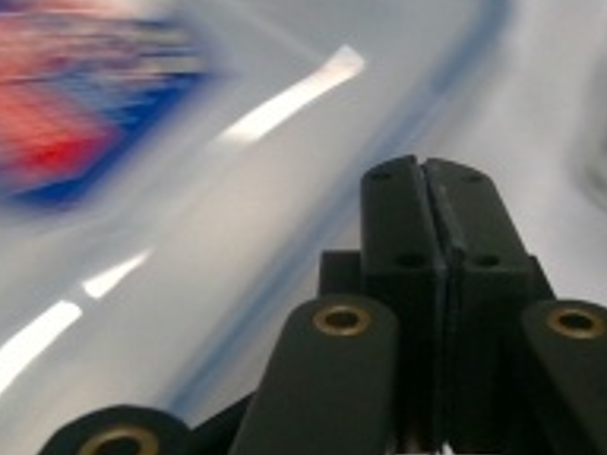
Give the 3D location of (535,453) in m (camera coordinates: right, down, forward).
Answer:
(0.026, 0.025, 0.075)

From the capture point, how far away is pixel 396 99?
23.0cm

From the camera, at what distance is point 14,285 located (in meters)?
0.189

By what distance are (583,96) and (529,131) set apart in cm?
2.9

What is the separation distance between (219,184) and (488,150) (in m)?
0.088

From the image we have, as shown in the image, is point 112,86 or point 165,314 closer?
point 165,314

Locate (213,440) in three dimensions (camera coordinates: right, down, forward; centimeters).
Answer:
(-0.9, 2.1, 6.9)

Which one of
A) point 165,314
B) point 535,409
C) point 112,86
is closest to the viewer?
point 535,409

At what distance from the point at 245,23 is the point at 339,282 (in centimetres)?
16.8

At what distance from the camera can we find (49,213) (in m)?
0.200

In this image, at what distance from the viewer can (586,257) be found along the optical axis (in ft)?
0.680

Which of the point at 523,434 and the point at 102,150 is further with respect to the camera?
the point at 102,150

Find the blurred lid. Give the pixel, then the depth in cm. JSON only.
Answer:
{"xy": [20, 153], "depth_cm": 20.9}

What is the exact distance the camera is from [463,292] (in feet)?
0.270

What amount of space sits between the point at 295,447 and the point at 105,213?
15.3 centimetres

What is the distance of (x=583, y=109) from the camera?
0.771ft

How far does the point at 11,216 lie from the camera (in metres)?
0.199

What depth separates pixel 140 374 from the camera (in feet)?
0.591
